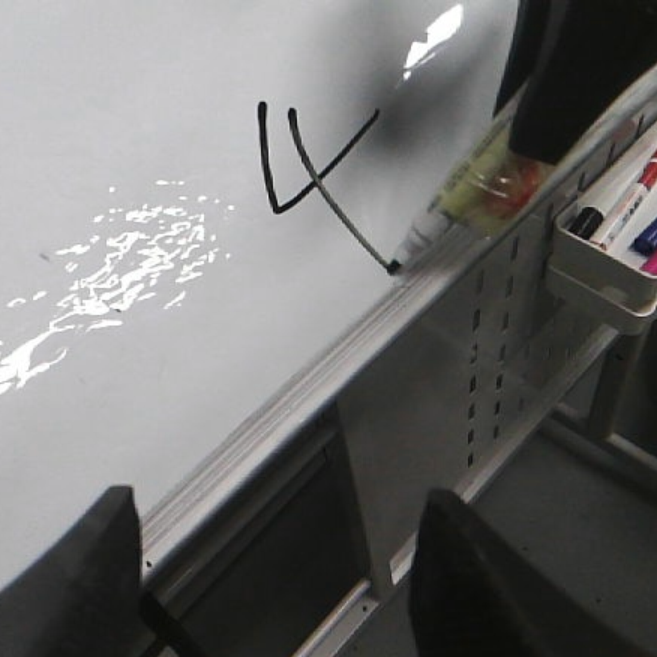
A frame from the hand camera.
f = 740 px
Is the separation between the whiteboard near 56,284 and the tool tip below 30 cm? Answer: Yes
